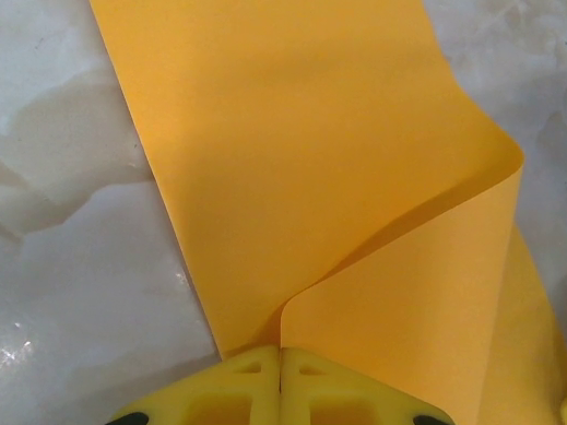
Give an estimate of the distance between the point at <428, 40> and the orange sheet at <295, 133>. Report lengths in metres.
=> 0.059 meters
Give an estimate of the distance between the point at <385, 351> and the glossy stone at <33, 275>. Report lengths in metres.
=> 0.079 meters
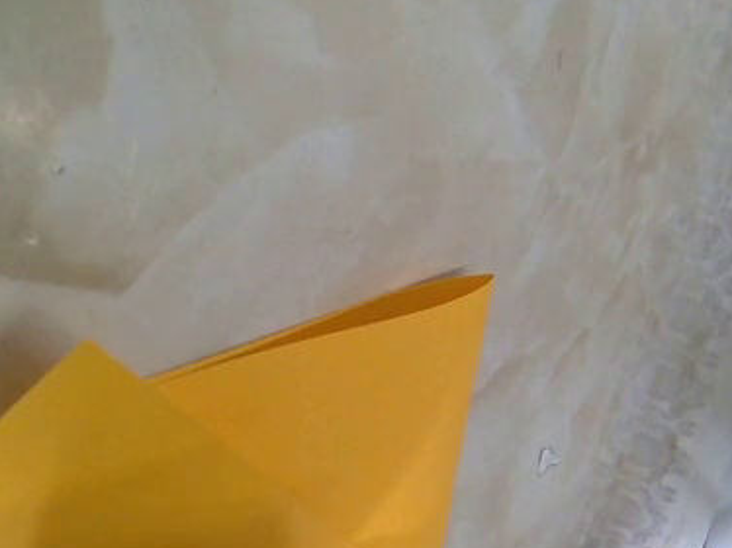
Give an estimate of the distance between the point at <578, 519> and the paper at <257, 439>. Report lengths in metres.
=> 0.164 meters
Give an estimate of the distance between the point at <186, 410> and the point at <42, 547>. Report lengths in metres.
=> 0.018 meters
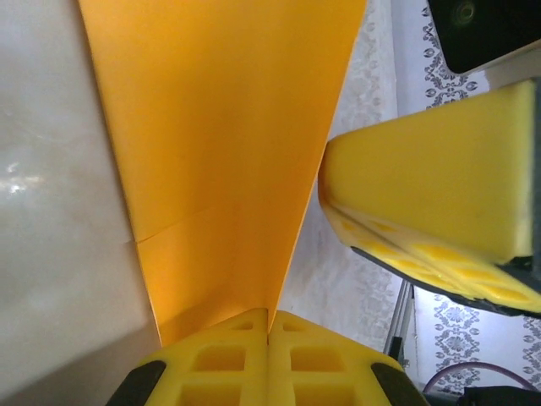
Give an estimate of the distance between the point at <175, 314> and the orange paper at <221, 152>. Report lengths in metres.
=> 0.046 meters
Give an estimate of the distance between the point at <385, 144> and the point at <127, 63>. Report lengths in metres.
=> 0.059 meters
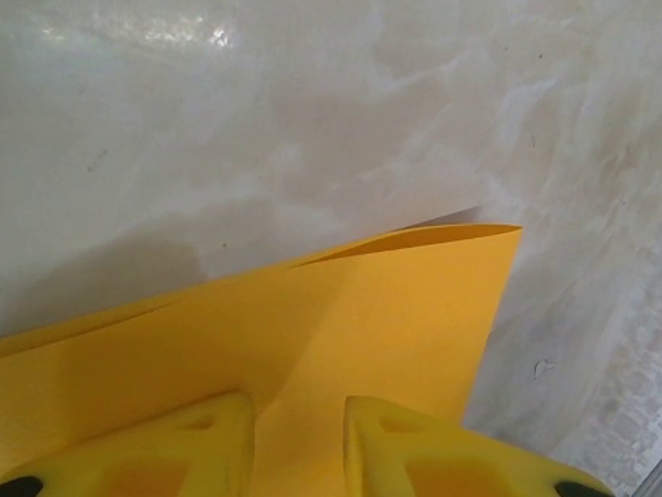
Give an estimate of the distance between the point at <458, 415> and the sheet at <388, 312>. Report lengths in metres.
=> 0.056 meters
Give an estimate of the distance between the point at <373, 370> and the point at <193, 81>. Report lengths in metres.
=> 0.067 meters
